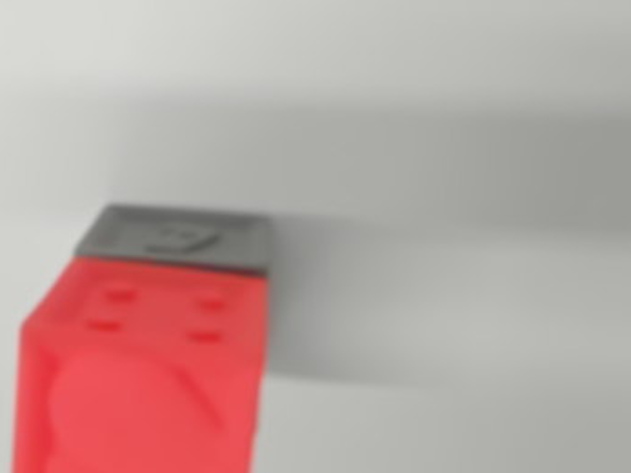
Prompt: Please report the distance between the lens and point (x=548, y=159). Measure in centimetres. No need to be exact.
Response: 30

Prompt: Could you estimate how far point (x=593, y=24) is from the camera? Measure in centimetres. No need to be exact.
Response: 29

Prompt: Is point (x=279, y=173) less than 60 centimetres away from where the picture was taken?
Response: Yes

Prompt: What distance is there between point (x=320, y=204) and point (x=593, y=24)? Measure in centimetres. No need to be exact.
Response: 10

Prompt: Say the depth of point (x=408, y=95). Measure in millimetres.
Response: 292

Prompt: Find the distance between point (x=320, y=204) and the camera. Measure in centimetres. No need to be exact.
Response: 30

